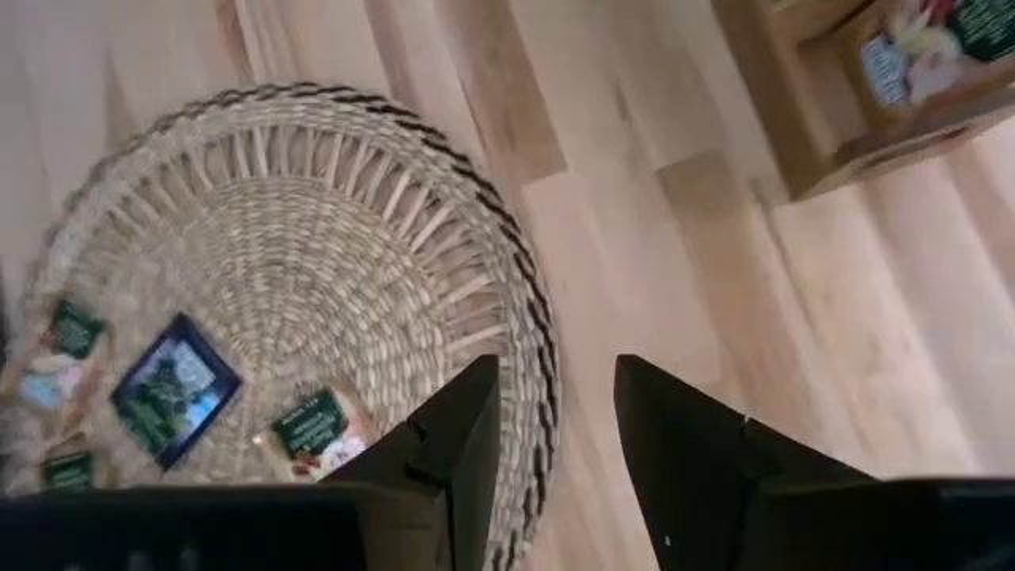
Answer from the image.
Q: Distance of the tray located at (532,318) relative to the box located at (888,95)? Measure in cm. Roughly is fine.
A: 20 cm
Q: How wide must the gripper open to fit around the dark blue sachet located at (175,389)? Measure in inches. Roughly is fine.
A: 3 in
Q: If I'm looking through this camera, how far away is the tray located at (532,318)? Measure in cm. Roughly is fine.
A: 28 cm
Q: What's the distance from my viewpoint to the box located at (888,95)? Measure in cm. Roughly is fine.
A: 24 cm
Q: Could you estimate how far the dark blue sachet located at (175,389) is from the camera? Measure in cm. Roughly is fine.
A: 31 cm
